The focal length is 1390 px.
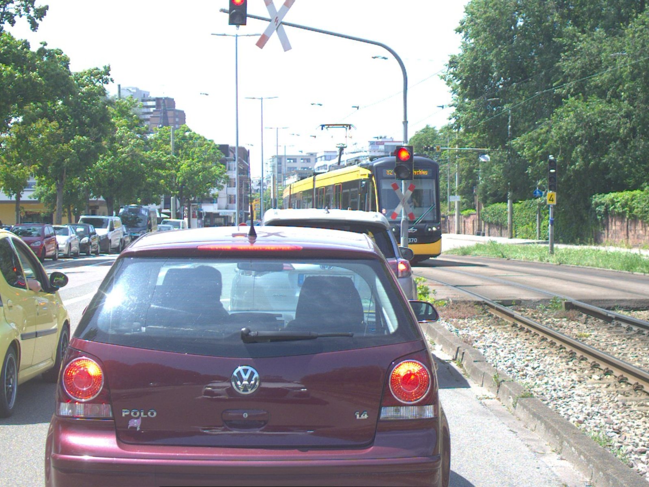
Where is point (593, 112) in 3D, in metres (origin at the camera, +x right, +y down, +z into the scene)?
(13.17, -6.37, 68.19)

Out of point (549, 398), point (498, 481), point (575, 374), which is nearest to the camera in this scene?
point (498, 481)

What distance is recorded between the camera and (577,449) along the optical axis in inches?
355

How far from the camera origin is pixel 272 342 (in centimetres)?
560

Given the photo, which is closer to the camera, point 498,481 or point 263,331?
point 263,331

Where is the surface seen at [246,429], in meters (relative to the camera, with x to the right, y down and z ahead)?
(-0.29, 0.69, 5.16)

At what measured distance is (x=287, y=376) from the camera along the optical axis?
17.0ft

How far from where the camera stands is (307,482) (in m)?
5.12

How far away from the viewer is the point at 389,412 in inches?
207

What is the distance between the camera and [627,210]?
6404 centimetres

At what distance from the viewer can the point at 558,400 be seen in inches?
464

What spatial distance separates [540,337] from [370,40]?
42.4 feet

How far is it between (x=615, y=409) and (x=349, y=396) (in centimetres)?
682

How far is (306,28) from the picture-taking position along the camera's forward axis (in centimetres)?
2984

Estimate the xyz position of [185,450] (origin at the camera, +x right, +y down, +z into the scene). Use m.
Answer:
(-0.52, 0.77, 5.20)

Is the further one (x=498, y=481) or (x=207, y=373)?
(x=498, y=481)

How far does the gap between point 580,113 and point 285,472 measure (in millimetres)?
66064

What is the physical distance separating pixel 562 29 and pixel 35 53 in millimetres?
32048

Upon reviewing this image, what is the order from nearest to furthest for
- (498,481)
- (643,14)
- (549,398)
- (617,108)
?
(498,481) < (549,398) < (617,108) < (643,14)

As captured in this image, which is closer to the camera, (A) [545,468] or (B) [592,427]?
(A) [545,468]

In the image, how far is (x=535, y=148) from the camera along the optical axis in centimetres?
7009

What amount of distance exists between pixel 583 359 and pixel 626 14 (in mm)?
56791

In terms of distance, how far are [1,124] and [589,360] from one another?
3794cm
